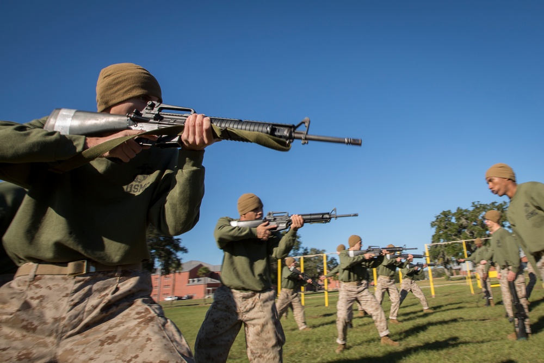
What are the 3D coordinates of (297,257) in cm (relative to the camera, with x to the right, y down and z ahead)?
(126, 377, 1914)

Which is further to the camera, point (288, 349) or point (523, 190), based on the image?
point (288, 349)

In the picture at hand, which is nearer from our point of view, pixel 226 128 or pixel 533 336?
pixel 226 128

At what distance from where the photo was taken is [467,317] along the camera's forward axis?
37.1 feet

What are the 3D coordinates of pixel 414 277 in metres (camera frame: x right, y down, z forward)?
(6.78, 4.57, 18.22)

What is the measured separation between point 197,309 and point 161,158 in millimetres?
28365

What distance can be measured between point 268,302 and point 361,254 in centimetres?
607

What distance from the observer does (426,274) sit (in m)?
77.7

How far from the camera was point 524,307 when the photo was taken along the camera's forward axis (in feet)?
26.3

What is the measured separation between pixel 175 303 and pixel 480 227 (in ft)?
155

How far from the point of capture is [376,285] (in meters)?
16.2

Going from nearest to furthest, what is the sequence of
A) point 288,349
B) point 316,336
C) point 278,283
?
point 288,349 < point 316,336 < point 278,283

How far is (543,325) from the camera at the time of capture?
895cm

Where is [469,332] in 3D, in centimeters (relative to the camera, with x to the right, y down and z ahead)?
(448, 342, 872)

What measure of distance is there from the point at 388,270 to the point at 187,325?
8.27m

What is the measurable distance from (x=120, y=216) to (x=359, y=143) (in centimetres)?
147

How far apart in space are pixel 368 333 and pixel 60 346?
9337 mm

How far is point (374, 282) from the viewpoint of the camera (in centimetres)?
2100

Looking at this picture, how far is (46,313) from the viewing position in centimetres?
188

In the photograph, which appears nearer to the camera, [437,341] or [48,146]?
[48,146]

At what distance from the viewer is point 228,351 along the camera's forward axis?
452 cm

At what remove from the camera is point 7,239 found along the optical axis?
6.65ft

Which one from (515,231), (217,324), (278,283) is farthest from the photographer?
(278,283)
